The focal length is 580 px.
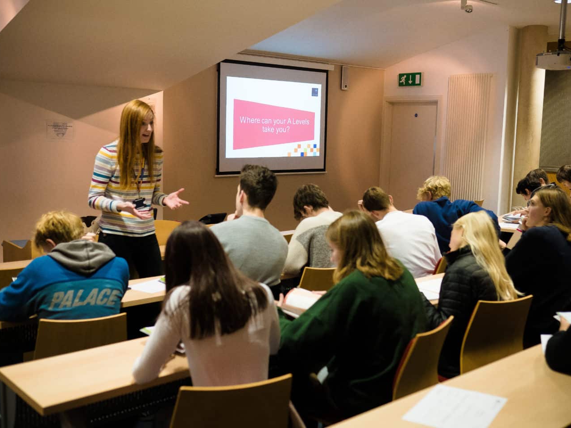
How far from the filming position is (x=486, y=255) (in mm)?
2580

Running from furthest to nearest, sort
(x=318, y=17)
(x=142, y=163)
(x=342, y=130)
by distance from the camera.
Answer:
1. (x=342, y=130)
2. (x=318, y=17)
3. (x=142, y=163)

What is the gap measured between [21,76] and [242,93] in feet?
9.92

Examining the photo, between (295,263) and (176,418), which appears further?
(295,263)

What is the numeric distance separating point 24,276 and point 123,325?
1.48ft

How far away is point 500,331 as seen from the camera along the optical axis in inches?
101

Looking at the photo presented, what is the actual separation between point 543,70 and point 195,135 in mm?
4752

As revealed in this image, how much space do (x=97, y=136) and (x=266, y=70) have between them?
2.82 m

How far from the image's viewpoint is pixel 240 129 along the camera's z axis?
24.3 ft

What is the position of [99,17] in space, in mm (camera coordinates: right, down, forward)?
(-1282, -1356, 4003)

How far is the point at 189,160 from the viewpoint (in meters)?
6.97

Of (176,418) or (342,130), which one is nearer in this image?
(176,418)

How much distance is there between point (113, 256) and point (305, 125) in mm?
5873

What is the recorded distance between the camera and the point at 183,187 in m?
6.92

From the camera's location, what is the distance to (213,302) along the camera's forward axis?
1.75 metres

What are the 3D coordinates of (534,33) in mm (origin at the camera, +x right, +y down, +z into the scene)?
(3313, -2405, 7650)

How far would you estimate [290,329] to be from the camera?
2.09 m

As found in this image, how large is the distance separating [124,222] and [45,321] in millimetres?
1001

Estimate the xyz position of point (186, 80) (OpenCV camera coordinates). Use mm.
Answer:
(-1154, -1561, 6778)

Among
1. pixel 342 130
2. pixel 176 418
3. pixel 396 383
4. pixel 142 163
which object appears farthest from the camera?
pixel 342 130

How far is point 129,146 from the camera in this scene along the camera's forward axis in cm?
320

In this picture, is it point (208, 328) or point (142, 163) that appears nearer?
point (208, 328)

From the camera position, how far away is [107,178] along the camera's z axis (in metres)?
3.24
